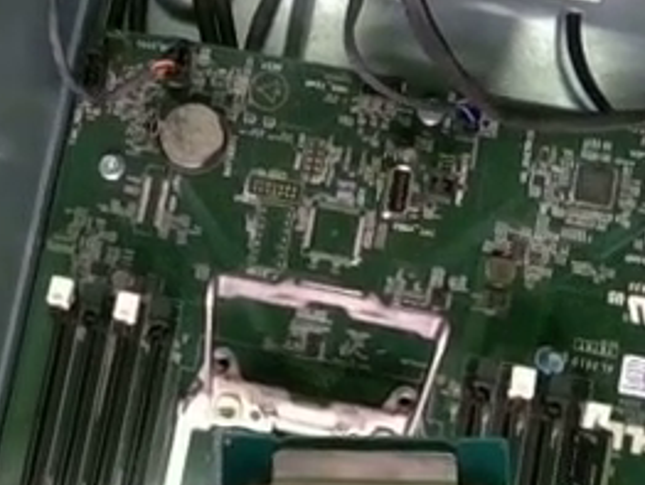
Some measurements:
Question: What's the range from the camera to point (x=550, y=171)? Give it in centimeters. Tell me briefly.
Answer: From where the picture was taken, point (x=550, y=171) is about 30.1 cm away.

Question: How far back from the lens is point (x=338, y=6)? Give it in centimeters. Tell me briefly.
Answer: From the viewpoint of this photo, point (x=338, y=6) is 31.5 cm away.

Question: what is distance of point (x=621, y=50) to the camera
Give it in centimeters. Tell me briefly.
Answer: The range from the camera to point (x=621, y=50) is 31.3 cm.

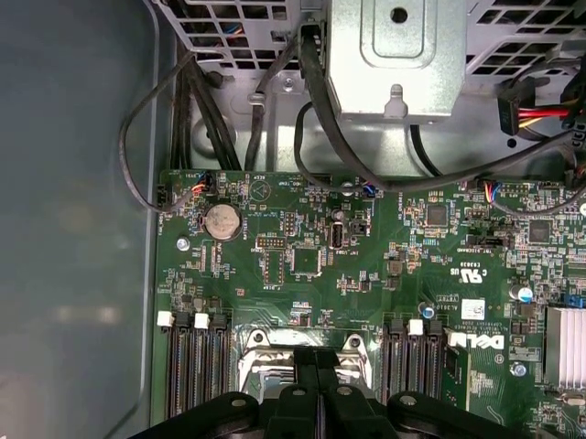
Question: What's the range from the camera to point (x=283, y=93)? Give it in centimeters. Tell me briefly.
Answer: From where the picture was taken, point (x=283, y=93) is about 22.5 cm away.

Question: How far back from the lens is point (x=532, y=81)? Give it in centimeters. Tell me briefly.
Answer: From the viewpoint of this photo, point (x=532, y=81) is 16.4 cm away.

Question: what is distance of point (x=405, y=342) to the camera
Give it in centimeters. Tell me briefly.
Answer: The range from the camera to point (x=405, y=342) is 20.0 cm.

